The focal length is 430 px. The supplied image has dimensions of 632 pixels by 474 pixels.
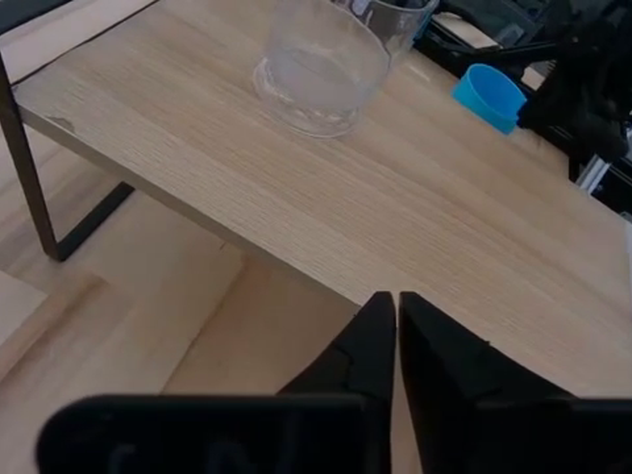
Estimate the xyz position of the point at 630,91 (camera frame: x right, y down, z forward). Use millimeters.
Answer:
(269, -125, 339)

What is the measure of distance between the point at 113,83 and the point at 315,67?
9.5cm

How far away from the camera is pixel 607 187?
1.962ft

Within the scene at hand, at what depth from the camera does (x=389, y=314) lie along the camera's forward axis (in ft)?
0.288

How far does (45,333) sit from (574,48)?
44.7cm

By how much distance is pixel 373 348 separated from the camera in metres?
0.072

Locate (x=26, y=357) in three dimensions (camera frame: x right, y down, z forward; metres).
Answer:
(-0.168, 0.071, 0.264)

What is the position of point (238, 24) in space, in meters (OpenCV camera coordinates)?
(-0.046, -0.127, 0.261)

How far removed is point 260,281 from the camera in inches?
13.38

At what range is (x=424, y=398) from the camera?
2.95 inches

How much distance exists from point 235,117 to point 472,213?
149 millimetres

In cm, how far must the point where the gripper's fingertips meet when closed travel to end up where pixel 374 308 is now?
1.9

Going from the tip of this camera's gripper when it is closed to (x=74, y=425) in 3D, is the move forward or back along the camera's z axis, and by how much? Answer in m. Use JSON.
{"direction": "back", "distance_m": 0.071}

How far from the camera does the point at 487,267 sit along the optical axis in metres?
0.239

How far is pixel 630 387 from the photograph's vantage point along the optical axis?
23.2cm

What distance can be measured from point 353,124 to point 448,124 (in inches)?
3.22

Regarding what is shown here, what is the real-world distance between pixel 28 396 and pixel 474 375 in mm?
276

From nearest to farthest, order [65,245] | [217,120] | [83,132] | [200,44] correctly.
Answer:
1. [83,132]
2. [217,120]
3. [200,44]
4. [65,245]

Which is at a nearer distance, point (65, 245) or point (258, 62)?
point (258, 62)

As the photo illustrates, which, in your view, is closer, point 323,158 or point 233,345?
point 323,158

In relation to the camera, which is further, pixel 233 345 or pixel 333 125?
pixel 233 345

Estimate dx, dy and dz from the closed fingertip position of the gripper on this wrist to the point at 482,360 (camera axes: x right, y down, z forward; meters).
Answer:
(0.006, 0.000, -0.042)

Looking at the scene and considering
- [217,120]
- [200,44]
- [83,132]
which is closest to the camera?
[83,132]

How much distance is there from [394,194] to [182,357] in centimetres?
17.7

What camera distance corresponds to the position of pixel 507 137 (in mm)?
312

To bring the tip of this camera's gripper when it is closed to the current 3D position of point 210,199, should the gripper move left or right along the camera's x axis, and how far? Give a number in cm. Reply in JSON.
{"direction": "left", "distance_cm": 6.8}

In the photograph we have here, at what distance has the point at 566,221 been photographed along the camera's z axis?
29.1 centimetres
